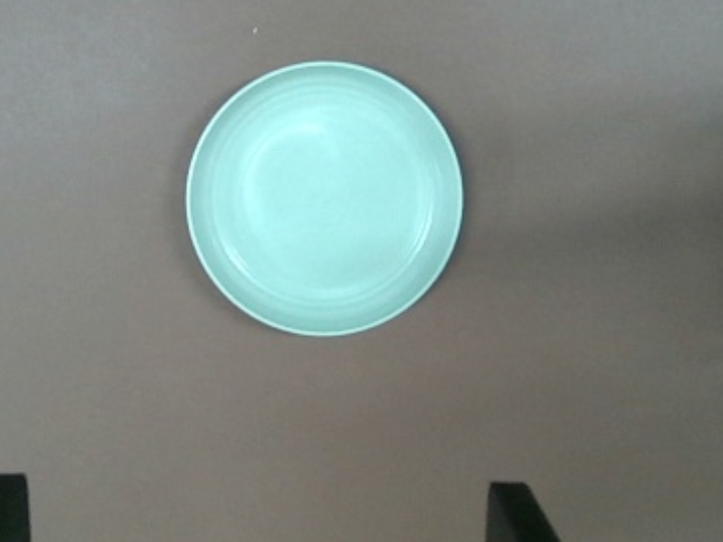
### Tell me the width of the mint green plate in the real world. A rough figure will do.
about 7 inches

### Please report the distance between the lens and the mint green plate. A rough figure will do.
about 21 inches

